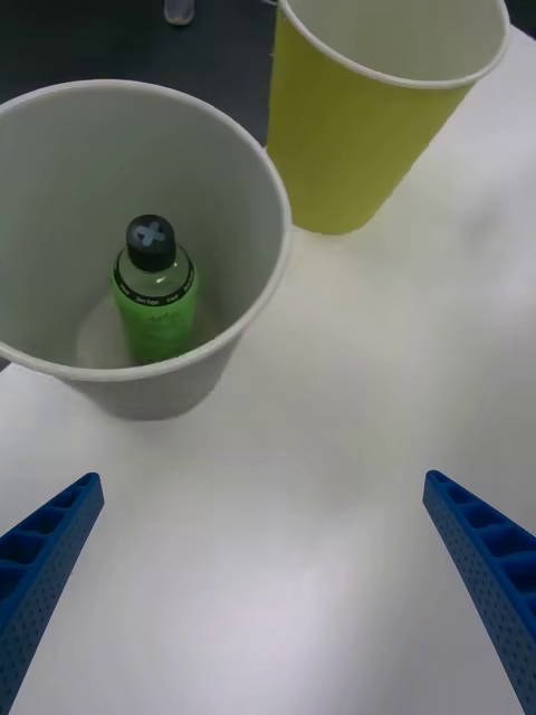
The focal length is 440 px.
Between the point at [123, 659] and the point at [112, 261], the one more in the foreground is the point at [123, 659].
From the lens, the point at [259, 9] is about one hundred eighty-two centimetres away.
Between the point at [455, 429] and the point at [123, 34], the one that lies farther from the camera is the point at [123, 34].
